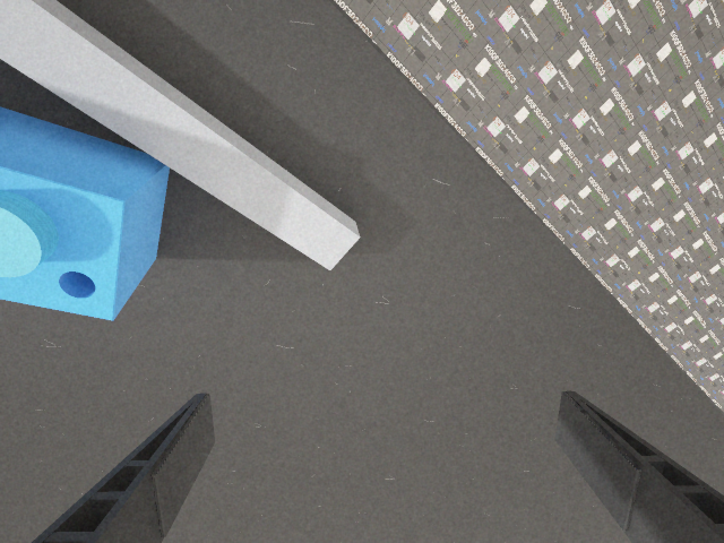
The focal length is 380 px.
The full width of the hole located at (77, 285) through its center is 0.014 metres.
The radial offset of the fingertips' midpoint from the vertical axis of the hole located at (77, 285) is 0.127 metres.
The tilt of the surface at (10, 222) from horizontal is 0°.
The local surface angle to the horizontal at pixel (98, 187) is 89°.
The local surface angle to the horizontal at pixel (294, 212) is 0°.
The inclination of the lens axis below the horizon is 58°.
